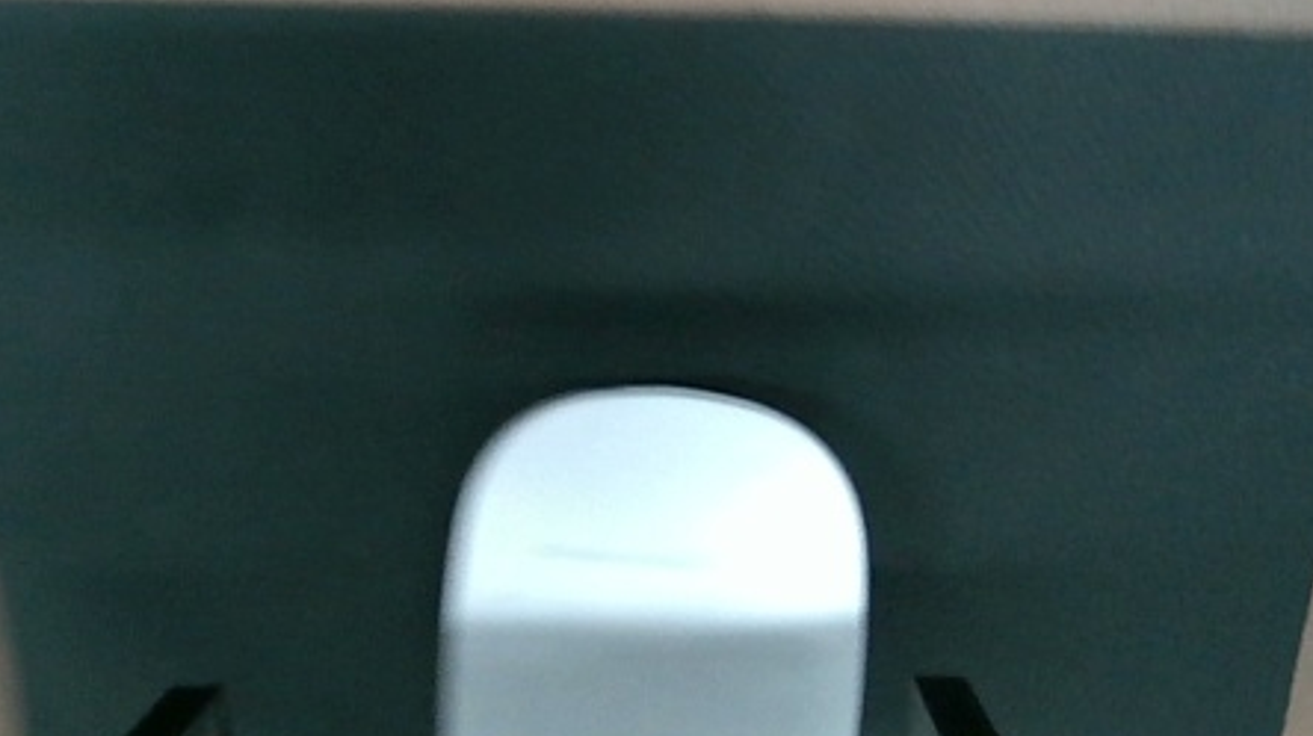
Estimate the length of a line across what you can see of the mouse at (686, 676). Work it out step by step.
Physical size ≈ 6.2 cm
Endpoints: (439, 676), (862, 676)
Size in pixels = 862 - 439 = 423 px
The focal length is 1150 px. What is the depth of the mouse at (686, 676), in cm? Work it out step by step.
Distance from the camera = focal length · physical size / size in pixels = 1150 · 6.2 / 423 = 16.9 cm
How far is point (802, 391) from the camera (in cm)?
16.7
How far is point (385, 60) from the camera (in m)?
0.154
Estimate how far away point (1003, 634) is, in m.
0.178
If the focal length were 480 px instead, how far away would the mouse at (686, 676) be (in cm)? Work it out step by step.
Distance from the camera = focal length · physical size / size in pixels = 480 · 6.2 / 423 = 7.0 cm
